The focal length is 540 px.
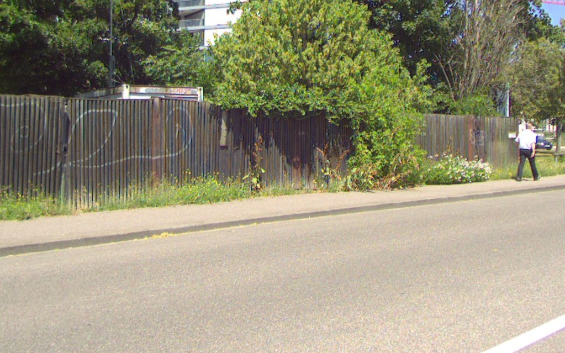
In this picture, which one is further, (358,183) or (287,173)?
(358,183)

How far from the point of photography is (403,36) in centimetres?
2180

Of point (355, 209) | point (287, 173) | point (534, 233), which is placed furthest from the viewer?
point (287, 173)

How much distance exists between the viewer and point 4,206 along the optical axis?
8.58 metres

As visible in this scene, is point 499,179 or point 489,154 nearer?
point 499,179

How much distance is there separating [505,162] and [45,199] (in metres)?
16.3

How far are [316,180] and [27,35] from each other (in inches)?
724

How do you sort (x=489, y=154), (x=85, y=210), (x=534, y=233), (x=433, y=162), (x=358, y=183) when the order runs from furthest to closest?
1. (x=489, y=154)
2. (x=433, y=162)
3. (x=358, y=183)
4. (x=85, y=210)
5. (x=534, y=233)

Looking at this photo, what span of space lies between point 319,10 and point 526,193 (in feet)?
24.5

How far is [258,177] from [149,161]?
289 cm

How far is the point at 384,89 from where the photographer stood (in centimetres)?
1587

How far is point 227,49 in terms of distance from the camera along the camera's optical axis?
55.6 feet

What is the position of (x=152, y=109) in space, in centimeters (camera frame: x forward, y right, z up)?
(1071, -264, 129)

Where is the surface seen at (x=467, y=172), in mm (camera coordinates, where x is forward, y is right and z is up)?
(17354, 5568, 168)

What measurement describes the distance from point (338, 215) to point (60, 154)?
16.9ft

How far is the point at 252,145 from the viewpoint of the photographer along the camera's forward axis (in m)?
12.4

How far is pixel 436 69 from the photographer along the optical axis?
23.6 metres

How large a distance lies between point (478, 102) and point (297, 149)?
9.73 meters

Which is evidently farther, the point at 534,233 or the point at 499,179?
the point at 499,179

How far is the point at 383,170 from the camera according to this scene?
13948mm

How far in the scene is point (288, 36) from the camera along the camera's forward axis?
17.0 m

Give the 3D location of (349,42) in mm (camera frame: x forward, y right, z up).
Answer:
(17207, 2083, 4082)

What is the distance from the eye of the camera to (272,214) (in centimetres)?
974
